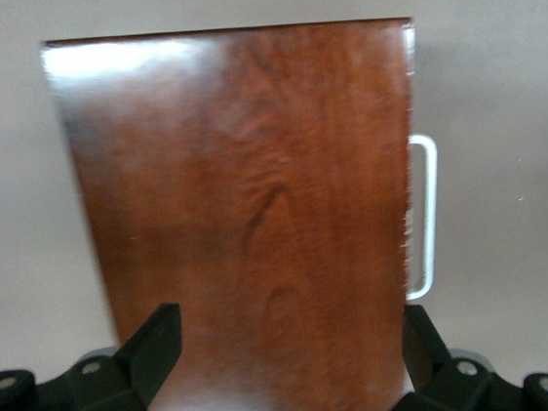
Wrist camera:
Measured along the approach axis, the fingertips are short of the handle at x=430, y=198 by 35.3 cm.
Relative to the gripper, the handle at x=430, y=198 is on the right.
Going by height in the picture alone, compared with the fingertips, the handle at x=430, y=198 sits higher.
